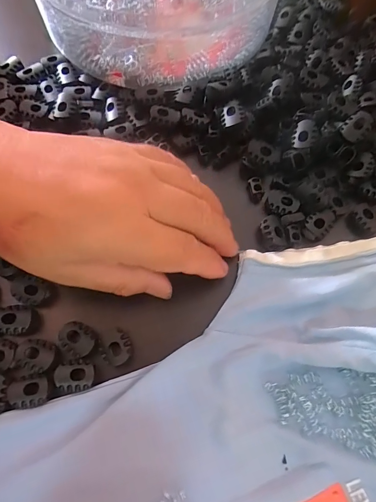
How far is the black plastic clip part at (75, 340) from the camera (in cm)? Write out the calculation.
Endpoints: (57, 339), (96, 339)
Physical size ≈ 2.2 cm
Size in the image = 96 − 57 = 39 px
Focal length ≈ 330 px
Distance = focal length × physical size ÷ size in the image = 330 × 2.2 ÷ 39 = 18.6 cm
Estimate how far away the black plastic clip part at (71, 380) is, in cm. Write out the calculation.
Endpoints: (53, 378), (94, 378)
Physical size ≈ 2.3 cm
Size in the image = 94 − 53 = 41 px
Distance = focal length × physical size ÷ size in the image = 330 × 2.3 ÷ 41 = 18.5 cm
